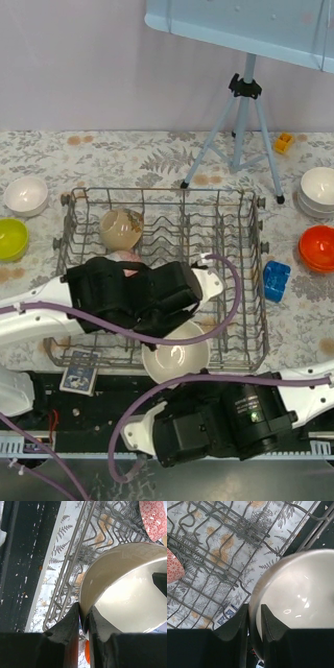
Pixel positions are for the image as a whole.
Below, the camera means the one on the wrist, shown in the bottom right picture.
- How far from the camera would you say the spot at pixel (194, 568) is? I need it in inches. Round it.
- ~14 in
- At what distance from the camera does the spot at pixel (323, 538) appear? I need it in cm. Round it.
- ~29 cm
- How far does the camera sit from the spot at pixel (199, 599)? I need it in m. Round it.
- ~0.39 m
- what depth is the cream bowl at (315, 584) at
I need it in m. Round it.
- ~0.17 m
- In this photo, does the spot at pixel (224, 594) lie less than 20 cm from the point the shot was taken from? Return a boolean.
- false
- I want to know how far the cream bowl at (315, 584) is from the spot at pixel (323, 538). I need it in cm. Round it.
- ~17 cm
